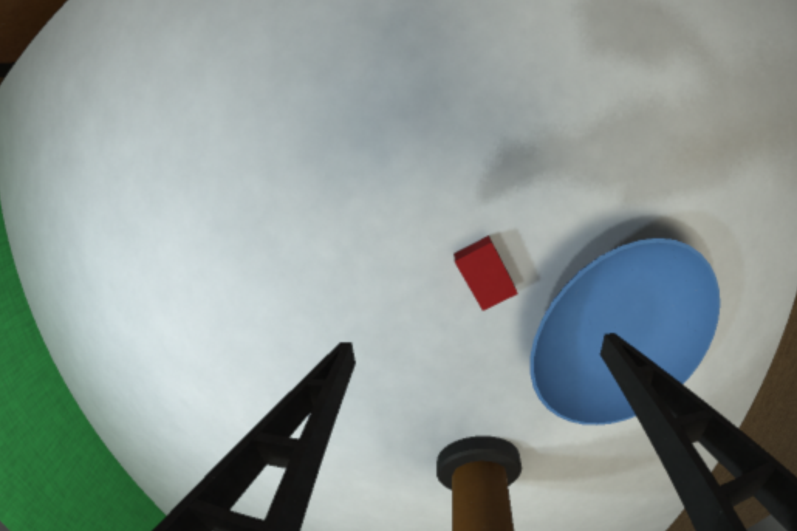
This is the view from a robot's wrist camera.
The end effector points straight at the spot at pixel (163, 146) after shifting twenty-five centimetres left and nine centimetres up.
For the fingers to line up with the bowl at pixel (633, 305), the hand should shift fourteen centimetres right.
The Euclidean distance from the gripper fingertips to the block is twelve centimetres.
